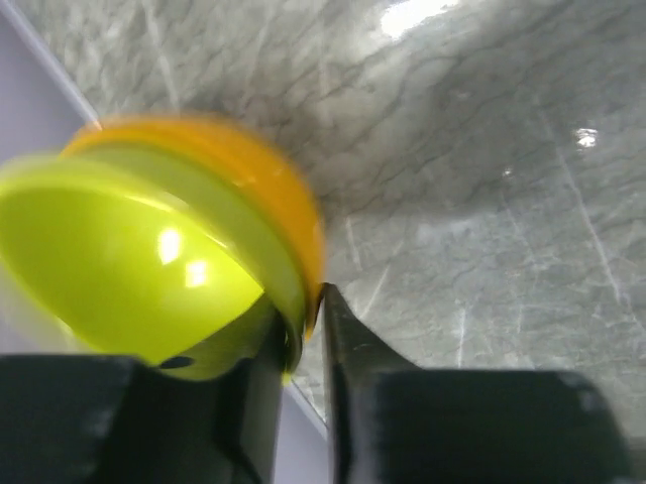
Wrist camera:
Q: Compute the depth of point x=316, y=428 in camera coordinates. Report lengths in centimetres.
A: 33.8
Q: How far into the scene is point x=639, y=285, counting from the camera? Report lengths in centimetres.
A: 14.8
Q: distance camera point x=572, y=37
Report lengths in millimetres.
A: 116
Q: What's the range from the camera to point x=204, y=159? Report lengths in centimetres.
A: 11.6
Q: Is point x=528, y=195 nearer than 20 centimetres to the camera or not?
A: yes
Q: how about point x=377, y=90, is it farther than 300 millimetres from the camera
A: no
